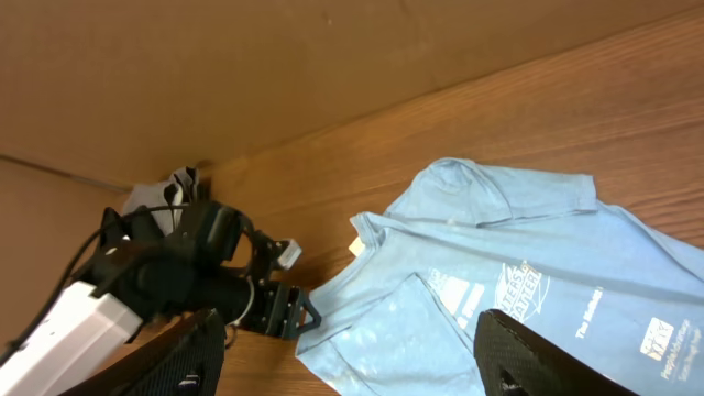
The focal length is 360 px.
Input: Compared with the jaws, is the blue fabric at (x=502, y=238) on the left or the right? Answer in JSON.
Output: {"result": "right"}
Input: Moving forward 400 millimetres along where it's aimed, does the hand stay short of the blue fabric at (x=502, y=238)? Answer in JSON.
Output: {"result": false}
